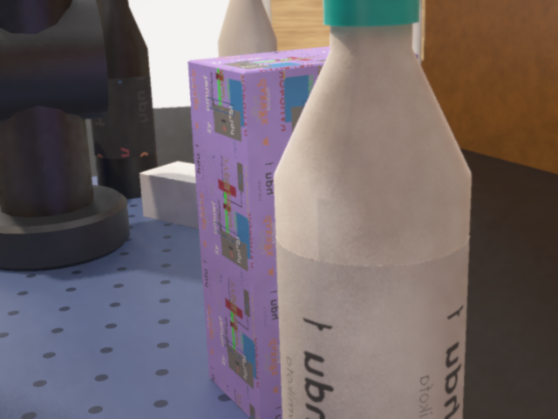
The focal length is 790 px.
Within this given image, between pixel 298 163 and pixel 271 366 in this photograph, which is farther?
pixel 271 366

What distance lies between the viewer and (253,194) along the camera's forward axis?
34.0 cm

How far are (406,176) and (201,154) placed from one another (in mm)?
162

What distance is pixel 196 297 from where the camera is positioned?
1.729 feet

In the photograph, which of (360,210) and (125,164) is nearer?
(360,210)

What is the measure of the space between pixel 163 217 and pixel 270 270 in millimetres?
346

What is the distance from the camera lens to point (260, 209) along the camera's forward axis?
0.344m

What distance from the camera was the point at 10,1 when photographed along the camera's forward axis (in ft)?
1.764

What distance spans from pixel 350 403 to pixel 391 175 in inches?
2.99

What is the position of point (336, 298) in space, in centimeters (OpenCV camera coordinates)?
(1.8, 2.7, 24.5)

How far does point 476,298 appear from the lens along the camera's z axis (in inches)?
82.76

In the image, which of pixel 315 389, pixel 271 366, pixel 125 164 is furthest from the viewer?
pixel 125 164

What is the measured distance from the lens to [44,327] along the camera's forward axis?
19.29 inches

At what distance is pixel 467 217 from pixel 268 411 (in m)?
0.165

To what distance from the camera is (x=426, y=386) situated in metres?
0.254

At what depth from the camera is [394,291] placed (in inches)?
9.49

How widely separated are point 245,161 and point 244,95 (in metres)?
0.029

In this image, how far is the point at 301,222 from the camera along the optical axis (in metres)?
0.246

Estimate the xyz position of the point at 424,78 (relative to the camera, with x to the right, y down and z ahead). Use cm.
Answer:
(4.5, -4.1, 24.7)

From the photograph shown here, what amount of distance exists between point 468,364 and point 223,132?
1.527 meters

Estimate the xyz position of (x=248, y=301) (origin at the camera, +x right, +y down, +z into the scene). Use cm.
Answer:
(-1.4, 4.2, 36.1)

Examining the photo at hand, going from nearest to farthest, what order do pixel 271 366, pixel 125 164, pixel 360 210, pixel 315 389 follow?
pixel 360 210 < pixel 315 389 < pixel 271 366 < pixel 125 164
